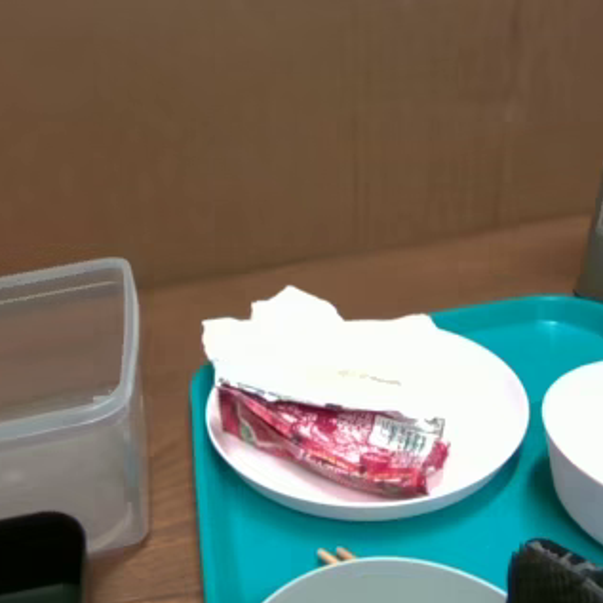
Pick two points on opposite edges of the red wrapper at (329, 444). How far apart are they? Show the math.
Actual size ≈ 12.1 cm
Edges: (223, 428), (441, 462)
Apparent size = √((441 - 223)² + (462 - 428)²) = 221 px
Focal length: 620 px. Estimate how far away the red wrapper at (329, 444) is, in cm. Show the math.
Distance from the camera = focal length × actual size / apparent size = 620 × 12.1 / 221 = 33.9 cm
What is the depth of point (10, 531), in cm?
29.2
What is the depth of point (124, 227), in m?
0.599
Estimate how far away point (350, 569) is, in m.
0.234
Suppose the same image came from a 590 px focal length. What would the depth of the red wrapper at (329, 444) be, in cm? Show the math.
Distance from the camera = focal length × actual size / apparent size = 590 × 12.1 / 221 = 32.3 cm
